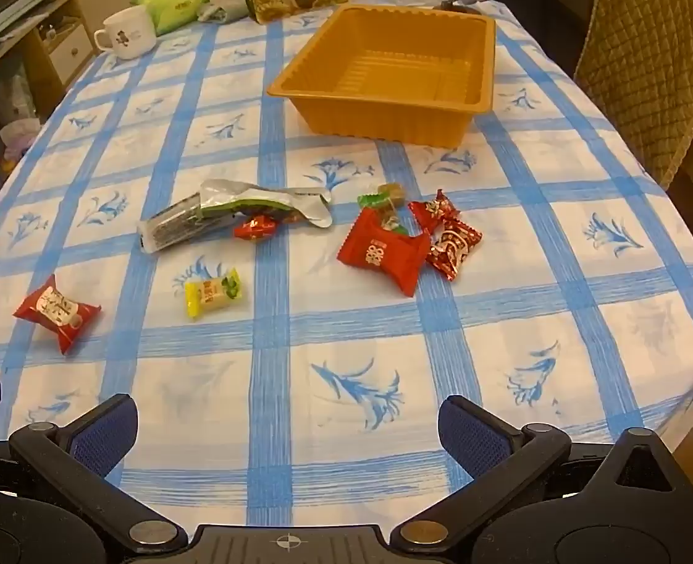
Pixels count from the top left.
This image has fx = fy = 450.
Q1. Is the surface at (101,159) more in the foreground than the surface at (330,389)?
a: No
b: Yes
A1. a: No

Q2. Camera-to-surface at (336,496) range?
a: 26 centimeters
b: 84 centimeters
c: 56 centimeters
d: 38 centimeters
A2. a: 26 centimeters

Q3. From the viewpoint of this shot, is the surface at (68,260) under 90 centimeters away?
a: Yes
b: No
A3. a: Yes

Q4. what is distance between the surface at (25,102) and the surface at (336,496)
a: 307 centimeters
b: 636 centimeters
c: 71 centimeters
d: 148 centimeters
A4. d: 148 centimeters

Q5. I want to know how far the surface at (25,102) is from the camera.
a: 79 centimeters
b: 156 centimeters
c: 111 centimeters
d: 219 centimeters
A5. c: 111 centimeters

